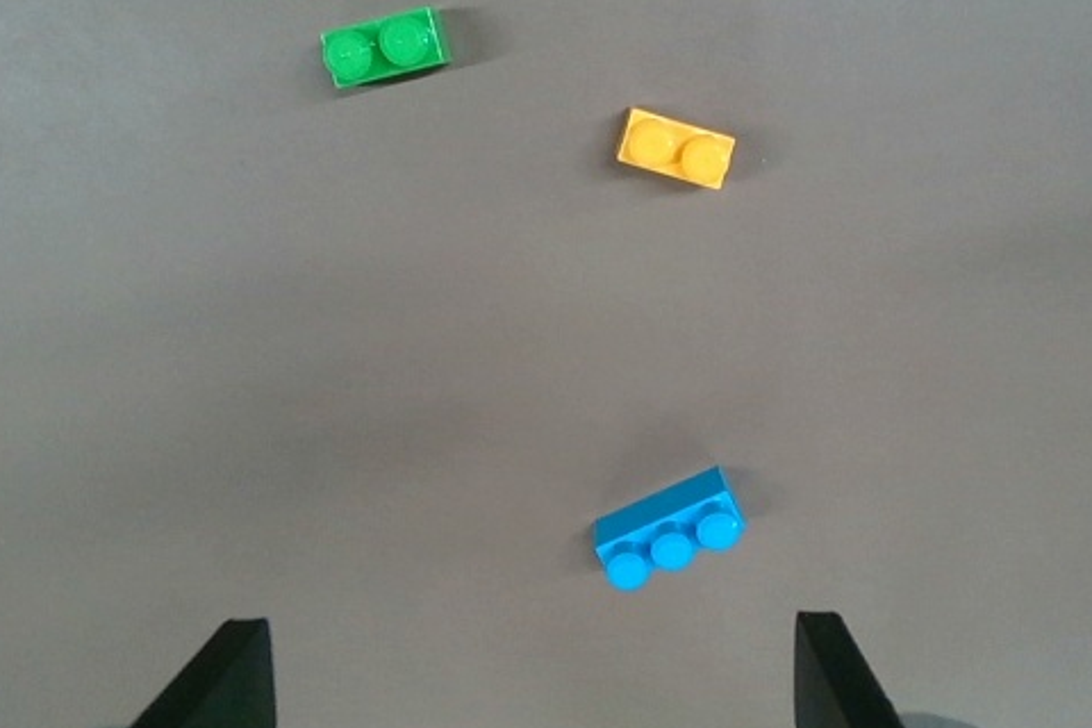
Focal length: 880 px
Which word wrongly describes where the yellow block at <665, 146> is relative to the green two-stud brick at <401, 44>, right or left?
Left
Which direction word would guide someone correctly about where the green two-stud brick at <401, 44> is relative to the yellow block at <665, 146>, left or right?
Left
